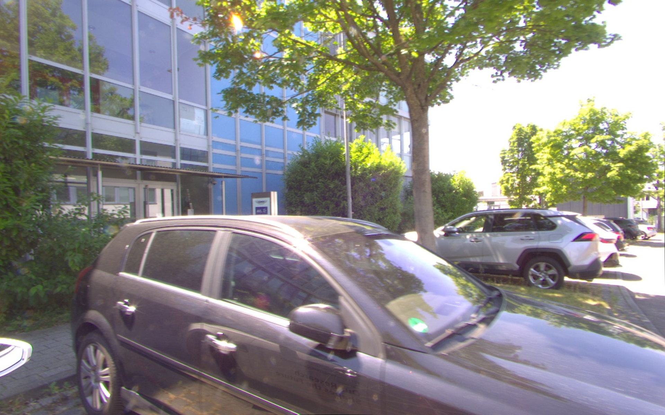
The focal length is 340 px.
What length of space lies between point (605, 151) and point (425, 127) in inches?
934

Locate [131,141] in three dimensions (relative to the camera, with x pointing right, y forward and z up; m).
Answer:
(-5.91, 9.97, 2.03)

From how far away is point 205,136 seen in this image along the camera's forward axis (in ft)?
37.5

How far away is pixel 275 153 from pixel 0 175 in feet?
33.3

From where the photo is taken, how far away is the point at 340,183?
36.2 feet

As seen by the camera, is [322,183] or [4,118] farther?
[322,183]

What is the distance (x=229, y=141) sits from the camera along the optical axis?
1224 centimetres

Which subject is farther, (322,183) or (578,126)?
(578,126)

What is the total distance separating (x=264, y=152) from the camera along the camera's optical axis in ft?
44.3

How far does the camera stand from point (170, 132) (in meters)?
10.4

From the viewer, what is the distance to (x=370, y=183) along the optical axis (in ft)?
37.9

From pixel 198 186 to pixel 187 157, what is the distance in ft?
4.04

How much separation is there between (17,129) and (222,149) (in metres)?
7.43

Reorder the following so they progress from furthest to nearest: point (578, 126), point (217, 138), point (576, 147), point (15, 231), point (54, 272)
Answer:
point (576, 147) > point (578, 126) > point (217, 138) > point (54, 272) > point (15, 231)

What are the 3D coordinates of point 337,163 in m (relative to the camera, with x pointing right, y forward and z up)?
(0.14, 11.41, 1.64)

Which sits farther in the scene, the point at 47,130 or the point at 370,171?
the point at 370,171

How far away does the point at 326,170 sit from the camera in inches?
436

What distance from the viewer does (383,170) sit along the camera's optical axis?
11.9 meters

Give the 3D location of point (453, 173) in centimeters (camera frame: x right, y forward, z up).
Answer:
(675, 1909, 217)

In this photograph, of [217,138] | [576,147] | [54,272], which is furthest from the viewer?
[576,147]

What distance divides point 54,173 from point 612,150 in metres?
24.9

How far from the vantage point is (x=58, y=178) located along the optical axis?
5.40 metres

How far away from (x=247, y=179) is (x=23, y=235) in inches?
341
